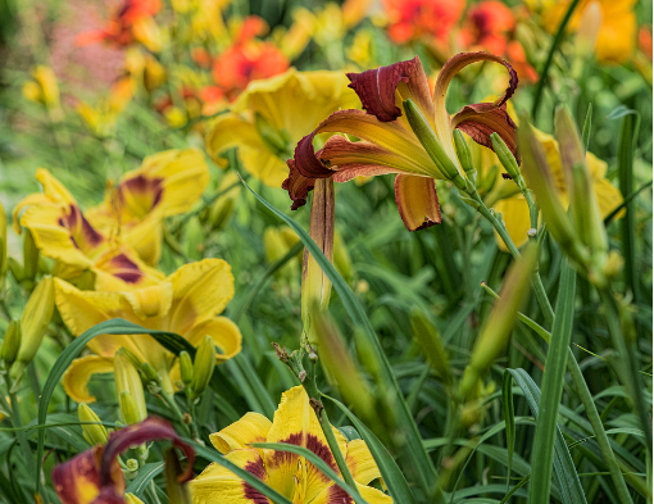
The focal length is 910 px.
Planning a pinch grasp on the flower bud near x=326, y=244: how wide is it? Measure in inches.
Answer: In reality, the flower bud near x=326, y=244 is 0.6 inches wide.
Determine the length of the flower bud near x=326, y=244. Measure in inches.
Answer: Based on the photo, the length of the flower bud near x=326, y=244 is estimated at 3.4 inches.
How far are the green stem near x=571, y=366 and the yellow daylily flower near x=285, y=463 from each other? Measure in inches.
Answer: The real-world distance between the green stem near x=571, y=366 and the yellow daylily flower near x=285, y=463 is approximately 6.7 inches.
